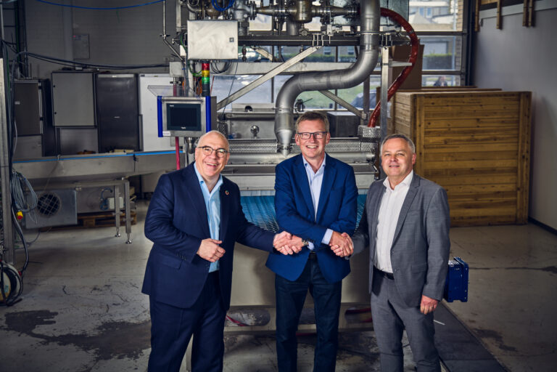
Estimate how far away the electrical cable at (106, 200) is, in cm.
1035.0
